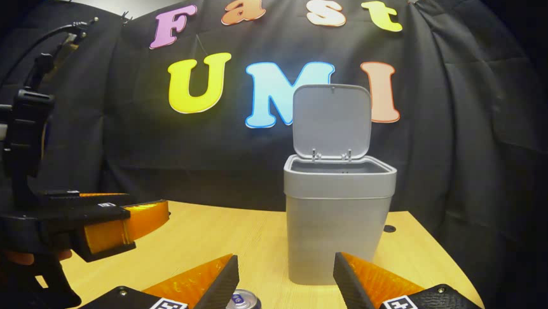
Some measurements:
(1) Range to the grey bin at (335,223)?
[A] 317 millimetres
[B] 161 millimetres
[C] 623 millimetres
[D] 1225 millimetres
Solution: A
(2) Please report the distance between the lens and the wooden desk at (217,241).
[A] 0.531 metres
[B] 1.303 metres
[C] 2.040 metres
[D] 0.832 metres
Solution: A
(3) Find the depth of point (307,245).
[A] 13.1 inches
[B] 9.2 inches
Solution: A
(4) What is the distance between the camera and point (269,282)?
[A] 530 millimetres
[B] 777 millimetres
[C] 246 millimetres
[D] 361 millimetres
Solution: D
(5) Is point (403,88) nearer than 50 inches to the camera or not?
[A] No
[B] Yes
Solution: B
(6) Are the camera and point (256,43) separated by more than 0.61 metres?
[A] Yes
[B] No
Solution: A
